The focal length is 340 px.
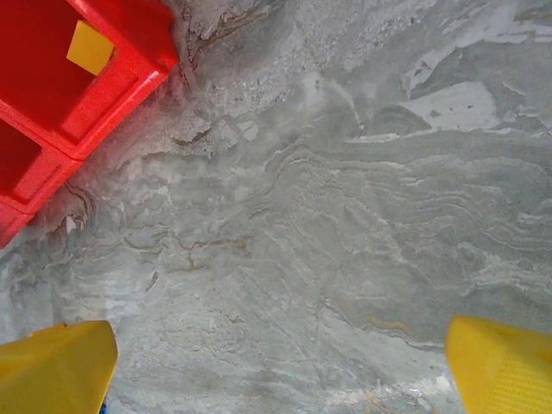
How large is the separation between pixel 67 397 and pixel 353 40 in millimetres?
172

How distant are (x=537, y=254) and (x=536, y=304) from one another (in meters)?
0.019

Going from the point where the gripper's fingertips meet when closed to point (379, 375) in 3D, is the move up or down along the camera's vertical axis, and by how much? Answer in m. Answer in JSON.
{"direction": "down", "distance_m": 0.045}

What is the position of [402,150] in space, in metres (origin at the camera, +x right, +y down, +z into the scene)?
(0.056, -0.025, 0.150)

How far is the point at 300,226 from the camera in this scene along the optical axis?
183 mm

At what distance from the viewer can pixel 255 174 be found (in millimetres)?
200

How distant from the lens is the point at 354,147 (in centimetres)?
16.3

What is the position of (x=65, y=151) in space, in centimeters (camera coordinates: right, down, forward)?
(-16.3, -4.3, 25.8)

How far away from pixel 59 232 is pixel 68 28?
208mm

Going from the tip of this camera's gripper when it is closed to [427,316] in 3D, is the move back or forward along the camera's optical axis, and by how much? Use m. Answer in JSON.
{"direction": "forward", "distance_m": 0.053}

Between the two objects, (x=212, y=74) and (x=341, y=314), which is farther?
(x=212, y=74)

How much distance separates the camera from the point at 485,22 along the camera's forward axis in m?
0.130

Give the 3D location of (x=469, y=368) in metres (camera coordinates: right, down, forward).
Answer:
(0.049, 0.041, 0.084)

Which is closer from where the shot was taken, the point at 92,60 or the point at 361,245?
the point at 361,245

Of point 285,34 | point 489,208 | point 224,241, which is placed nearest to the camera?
point 489,208

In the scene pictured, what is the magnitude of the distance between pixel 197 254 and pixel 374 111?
0.148 metres

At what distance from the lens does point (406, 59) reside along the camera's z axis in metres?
0.147

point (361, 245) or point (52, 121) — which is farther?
point (52, 121)

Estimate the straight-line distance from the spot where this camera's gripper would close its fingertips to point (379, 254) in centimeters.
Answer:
8.1

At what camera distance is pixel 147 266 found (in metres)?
0.269

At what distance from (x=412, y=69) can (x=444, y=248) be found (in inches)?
3.10

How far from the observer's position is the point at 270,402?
0.201 metres

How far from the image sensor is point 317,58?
173 mm

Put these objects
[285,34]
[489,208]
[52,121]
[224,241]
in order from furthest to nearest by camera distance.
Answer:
[52,121]
[224,241]
[285,34]
[489,208]

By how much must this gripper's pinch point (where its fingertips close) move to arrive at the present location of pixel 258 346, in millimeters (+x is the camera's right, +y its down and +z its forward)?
(-13, 49, 112)

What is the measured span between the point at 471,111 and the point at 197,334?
213mm

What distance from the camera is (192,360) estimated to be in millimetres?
242
